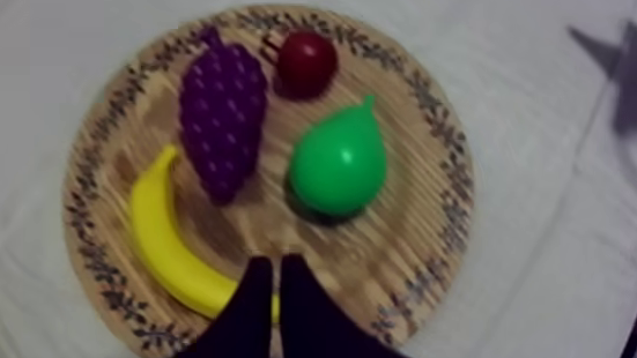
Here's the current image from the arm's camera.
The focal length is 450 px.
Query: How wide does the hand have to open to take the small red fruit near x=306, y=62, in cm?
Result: Approx. 4.8cm.
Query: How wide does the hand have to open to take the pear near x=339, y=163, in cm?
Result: Approx. 6.8cm.
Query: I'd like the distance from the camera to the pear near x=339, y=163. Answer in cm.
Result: Approx. 28.8cm.
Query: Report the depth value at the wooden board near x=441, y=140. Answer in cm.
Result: Approx. 34.5cm.
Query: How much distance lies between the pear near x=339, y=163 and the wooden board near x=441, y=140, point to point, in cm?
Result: Approx. 11.2cm.
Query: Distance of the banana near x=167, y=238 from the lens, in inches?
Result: Approx. 11.9in.
